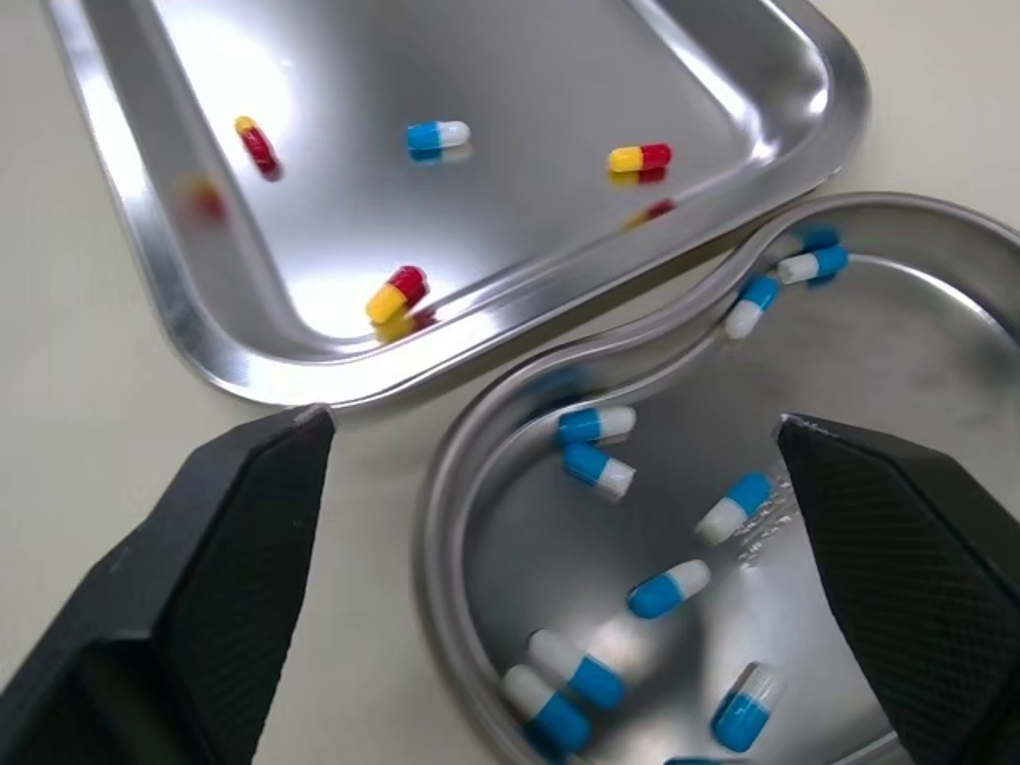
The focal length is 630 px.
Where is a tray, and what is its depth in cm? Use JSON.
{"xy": [518, 230], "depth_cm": 19.2}
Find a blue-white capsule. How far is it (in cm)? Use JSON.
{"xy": [553, 654], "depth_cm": 13.5}
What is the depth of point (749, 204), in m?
0.164
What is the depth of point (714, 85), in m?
0.212
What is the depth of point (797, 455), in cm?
9.7
